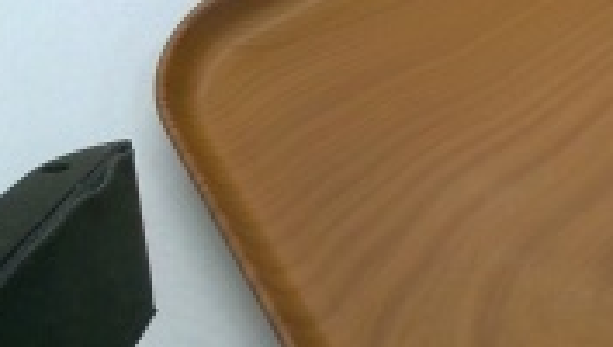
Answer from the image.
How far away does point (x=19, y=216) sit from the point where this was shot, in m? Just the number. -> 0.087
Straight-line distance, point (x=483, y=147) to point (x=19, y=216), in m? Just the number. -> 0.131
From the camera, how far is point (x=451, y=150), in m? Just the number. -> 0.193
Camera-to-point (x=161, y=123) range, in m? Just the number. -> 0.217
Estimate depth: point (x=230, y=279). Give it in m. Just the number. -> 0.189
